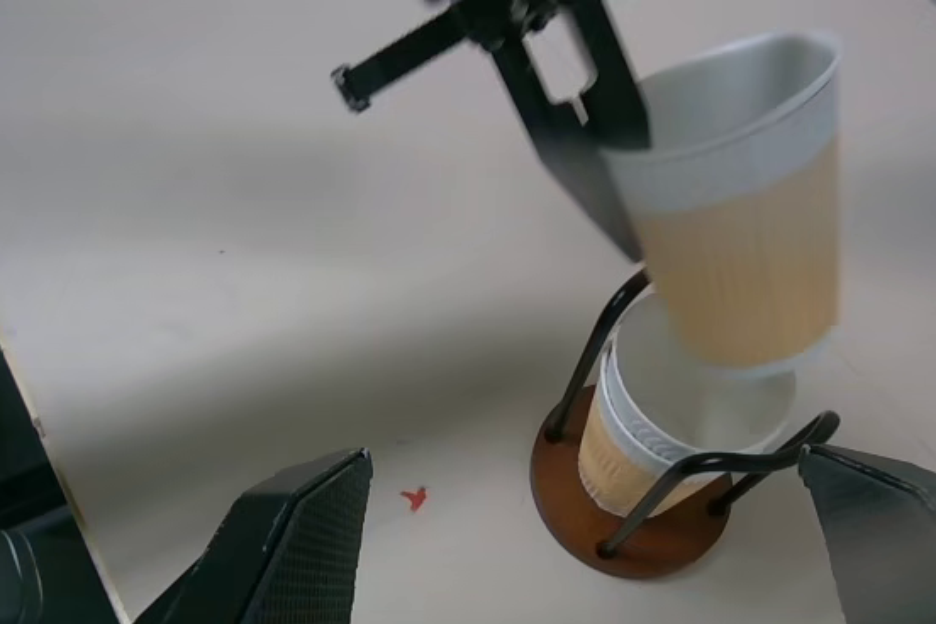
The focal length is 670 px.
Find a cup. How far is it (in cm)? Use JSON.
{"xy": [729, 199], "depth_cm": 17.9}
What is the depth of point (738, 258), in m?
0.193
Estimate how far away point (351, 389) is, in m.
0.339
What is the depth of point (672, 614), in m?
0.315
